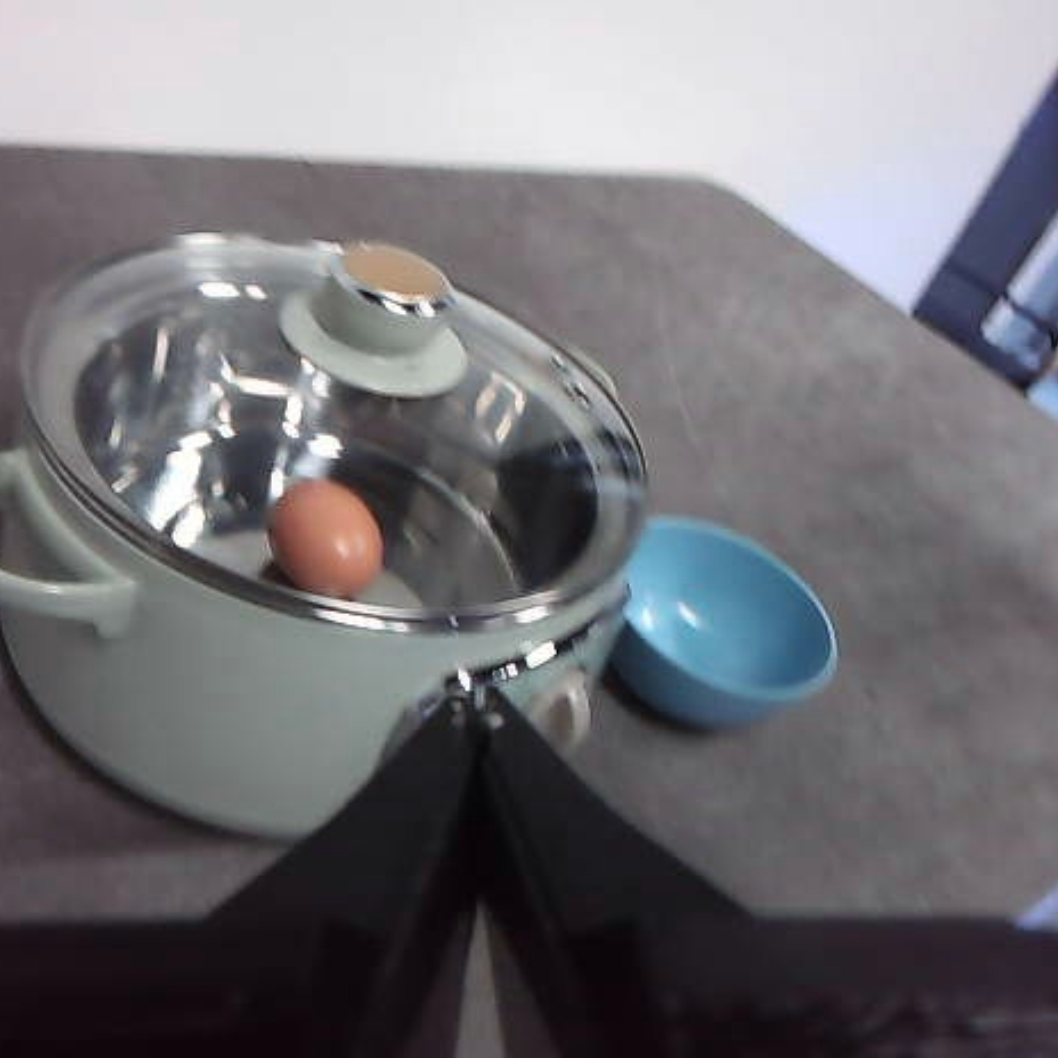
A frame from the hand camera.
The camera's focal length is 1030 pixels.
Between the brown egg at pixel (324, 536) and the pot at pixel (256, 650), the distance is 4.1 inches.
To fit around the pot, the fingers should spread 8.5 inches.
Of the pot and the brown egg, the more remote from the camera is the brown egg.
